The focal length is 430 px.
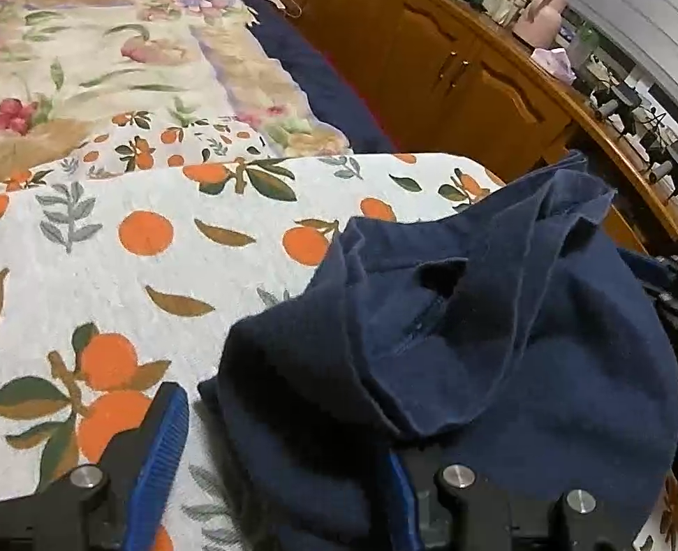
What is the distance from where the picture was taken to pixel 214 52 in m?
0.80

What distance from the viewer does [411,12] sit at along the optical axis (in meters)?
1.26

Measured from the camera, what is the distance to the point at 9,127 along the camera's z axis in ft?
1.50

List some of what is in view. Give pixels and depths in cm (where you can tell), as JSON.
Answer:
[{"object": "wooden cabinets", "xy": [432, 50], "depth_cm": 124.2}, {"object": "small dark-blue garment", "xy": [510, 349]}]

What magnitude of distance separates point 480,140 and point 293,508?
50.40 inches

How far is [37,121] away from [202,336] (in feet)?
1.89

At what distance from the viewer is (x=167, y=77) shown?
680 millimetres

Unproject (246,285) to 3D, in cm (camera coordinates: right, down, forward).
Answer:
(-3.5, 0.4, 16.2)

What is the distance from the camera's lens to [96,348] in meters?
0.12

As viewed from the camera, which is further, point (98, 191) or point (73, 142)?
point (73, 142)

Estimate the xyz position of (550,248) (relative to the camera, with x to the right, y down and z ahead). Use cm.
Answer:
(7.4, -0.9, 13.6)

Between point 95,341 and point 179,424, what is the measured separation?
0.04m

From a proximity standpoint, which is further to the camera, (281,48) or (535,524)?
(281,48)

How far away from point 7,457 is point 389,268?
152 mm

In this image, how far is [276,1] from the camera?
174.4cm

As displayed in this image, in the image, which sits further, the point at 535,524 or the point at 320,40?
the point at 320,40

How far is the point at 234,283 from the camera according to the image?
0.16 metres

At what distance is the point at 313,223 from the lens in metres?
0.20
